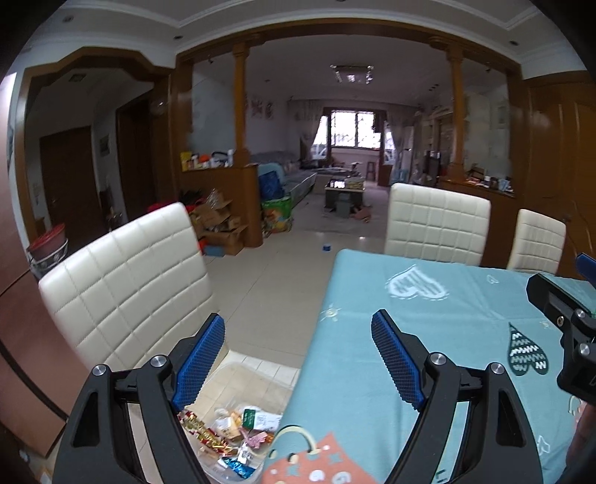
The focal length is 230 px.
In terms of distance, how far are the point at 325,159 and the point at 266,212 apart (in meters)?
3.201

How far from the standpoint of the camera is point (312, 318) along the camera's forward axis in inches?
58.36

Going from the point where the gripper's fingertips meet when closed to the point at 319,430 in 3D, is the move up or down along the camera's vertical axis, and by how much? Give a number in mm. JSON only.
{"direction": "down", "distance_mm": 196}

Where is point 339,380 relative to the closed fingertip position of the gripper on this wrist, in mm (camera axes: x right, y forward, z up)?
(62, 174, -158)

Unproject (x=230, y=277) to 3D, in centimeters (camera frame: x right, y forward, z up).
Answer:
(-58.5, 192.5, -20.9)

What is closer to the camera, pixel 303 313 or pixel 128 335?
pixel 128 335

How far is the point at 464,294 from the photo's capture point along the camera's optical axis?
0.462 metres

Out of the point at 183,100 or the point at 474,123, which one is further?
the point at 183,100

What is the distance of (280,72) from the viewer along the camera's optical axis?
10.489 feet

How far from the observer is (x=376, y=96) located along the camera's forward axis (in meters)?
4.238

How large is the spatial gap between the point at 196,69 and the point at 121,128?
4.570 ft

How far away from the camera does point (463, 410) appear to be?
0.213 meters

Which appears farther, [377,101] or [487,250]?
[377,101]

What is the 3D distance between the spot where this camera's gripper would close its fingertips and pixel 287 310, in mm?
1483

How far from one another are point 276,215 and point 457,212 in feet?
7.209

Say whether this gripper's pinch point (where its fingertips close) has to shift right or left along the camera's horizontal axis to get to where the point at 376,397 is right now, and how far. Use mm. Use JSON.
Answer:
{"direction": "right", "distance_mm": 113}

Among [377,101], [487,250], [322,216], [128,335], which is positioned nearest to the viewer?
[128,335]

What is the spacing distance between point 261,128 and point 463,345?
15.136ft

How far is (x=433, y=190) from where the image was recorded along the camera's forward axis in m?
0.655

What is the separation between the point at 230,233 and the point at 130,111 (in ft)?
8.154

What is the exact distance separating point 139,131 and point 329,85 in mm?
3801

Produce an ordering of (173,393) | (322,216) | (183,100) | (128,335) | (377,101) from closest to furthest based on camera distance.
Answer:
(173,393) < (128,335) < (183,100) < (322,216) < (377,101)

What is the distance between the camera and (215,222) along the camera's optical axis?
7.042 ft

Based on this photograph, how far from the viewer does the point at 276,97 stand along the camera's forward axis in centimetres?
424.1

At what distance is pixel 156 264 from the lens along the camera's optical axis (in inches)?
16.57

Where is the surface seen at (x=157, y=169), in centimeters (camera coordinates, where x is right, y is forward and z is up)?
(-165.3, 218.6, 97.5)

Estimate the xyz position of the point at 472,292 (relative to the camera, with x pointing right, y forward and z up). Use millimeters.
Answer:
(458, 467, -103)
